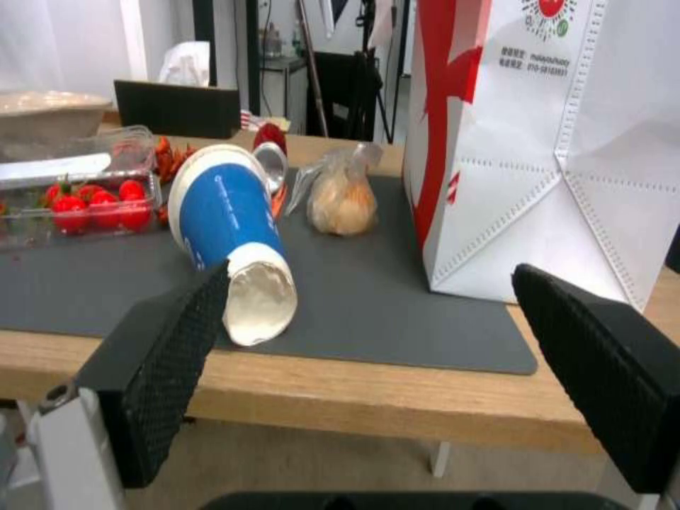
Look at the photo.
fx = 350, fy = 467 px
I'm wondering how far pixel x=526, y=125 is from pixel x=603, y=83. In cm, please. Reply in plain English.
The straight-line distance between pixel x=603, y=83 and pixel x=526, y=125 is 6.0cm.
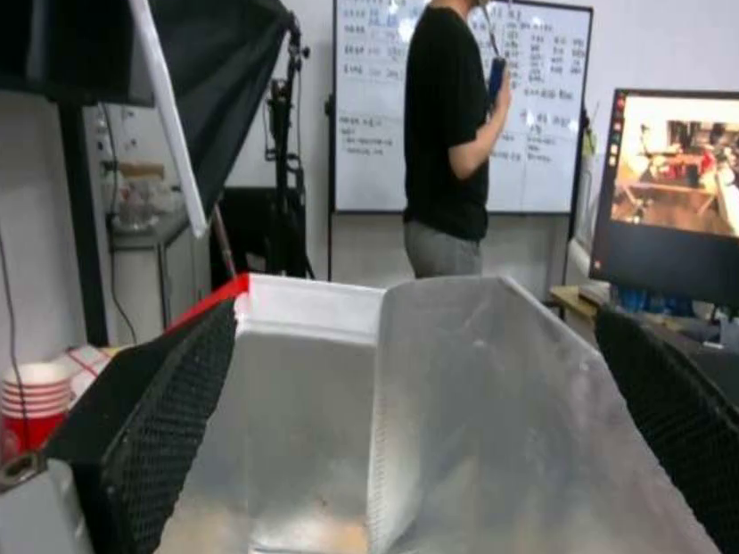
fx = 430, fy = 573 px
I'm wondering how far pixel x=668, y=214 is from pixel x=384, y=11. In cm, please. Reply in plain English.
The straight-line distance between pixel x=384, y=11 and pixel x=668, y=214 is 153.3cm.
